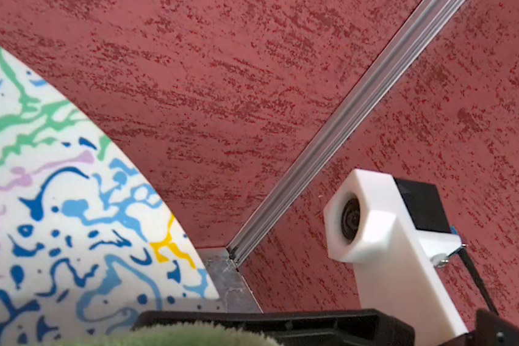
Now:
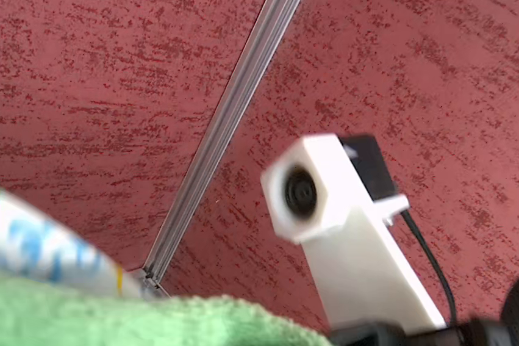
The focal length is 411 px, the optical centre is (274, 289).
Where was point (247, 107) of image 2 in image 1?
[378, 103]
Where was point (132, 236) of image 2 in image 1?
[227, 212]
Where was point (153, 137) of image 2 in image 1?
[278, 113]
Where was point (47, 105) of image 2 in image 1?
[193, 51]
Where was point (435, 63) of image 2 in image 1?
out of view
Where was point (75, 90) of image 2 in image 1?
[223, 42]
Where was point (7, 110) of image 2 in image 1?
[155, 45]
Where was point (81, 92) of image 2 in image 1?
[228, 45]
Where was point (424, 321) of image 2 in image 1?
moved
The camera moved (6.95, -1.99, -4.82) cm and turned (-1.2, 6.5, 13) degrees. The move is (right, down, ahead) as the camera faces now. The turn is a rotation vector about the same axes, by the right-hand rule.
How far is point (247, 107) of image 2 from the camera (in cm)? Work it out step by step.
Match in image 1: (378, 103)
Lens distortion: small, but non-square pixels can throw off triangulation
Depth ≈ 71.3 cm
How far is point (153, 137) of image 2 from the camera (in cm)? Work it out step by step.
Match in image 1: (278, 113)
Lens distortion: small, but non-square pixels can throw off triangulation
Depth ≈ 63.5 cm
